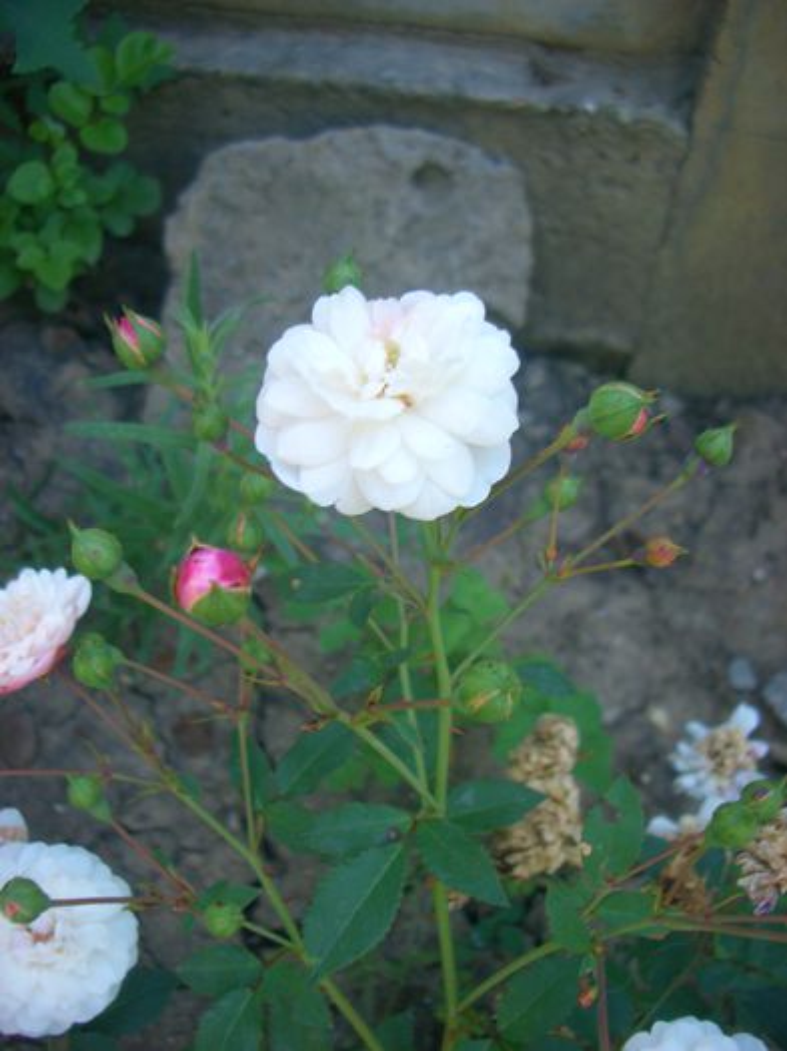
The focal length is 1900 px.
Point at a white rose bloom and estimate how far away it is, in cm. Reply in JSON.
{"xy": [391, 403], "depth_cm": 33.8}
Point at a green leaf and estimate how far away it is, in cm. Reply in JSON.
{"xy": [337, 827], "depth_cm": 37.0}
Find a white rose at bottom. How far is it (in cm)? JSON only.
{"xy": [691, 1037], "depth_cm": 34.5}
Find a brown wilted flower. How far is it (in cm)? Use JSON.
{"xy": [549, 815], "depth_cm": 42.3}
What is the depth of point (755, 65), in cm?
49.6
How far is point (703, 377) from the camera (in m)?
0.581
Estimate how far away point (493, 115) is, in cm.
52.8
